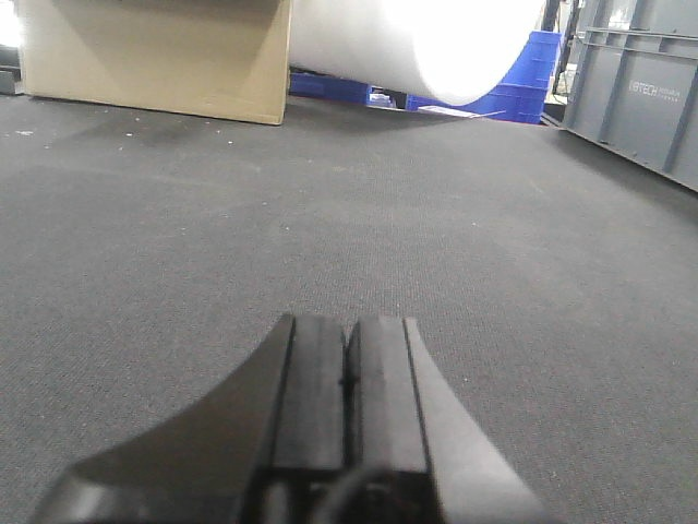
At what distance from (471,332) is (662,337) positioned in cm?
15.9

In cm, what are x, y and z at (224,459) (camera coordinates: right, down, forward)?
(-1.3, 2.6, 6.5)

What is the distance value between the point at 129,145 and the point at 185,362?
52.1cm

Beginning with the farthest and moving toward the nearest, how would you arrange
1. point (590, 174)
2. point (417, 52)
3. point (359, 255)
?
1. point (417, 52)
2. point (590, 174)
3. point (359, 255)

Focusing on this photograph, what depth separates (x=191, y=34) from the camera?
3.053 feet

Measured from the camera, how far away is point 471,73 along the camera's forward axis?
116.1 centimetres

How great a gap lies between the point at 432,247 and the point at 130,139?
495mm

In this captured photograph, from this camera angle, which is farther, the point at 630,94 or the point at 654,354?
the point at 630,94

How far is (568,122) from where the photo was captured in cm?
121.7

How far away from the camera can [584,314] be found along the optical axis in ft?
1.46

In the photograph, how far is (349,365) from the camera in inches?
3.83

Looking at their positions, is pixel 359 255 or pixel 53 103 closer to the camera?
pixel 359 255

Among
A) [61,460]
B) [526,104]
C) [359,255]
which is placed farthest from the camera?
[526,104]

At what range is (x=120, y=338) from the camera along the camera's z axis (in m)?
0.34

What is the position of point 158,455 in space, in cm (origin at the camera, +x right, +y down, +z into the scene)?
(-2.1, 2.6, 6.5)

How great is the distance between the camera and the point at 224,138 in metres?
0.86

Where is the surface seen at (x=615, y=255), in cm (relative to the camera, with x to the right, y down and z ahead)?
(29.8, 1.9, 57.8)

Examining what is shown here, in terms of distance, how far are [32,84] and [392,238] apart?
2.483 ft

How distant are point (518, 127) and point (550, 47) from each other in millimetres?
332

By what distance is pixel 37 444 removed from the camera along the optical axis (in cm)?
25.9

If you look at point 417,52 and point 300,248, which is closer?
point 300,248

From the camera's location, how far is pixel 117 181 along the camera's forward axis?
2.020 feet

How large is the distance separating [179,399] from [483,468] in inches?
10.07
